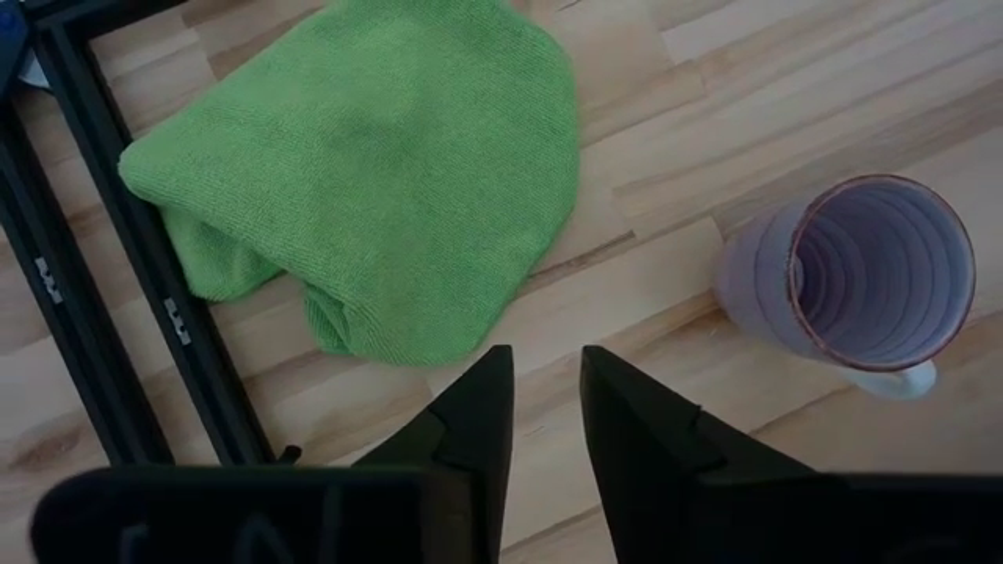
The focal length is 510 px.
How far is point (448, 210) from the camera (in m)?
0.308
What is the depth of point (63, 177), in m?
0.300
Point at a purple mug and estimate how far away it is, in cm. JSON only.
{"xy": [870, 268], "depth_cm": 26.7}
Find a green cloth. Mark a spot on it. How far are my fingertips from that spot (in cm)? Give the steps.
Where the fingertips would meet: pixel (552, 375), depth ≈ 11.0 cm
Green cloth: pixel (376, 173), depth ≈ 28.5 cm
Forward = object depth − fingertip depth = 28.5 − 11.0 = 17.5 cm
Right of the fingertips ≈ -8.2 cm
Down from the fingertips ≈ -8.3 cm
Total distance = √(forward² + right² + down²) = √(17.5² + (-8.2)² + (-8.3)²) = 21.0 cm
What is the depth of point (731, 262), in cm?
28.6
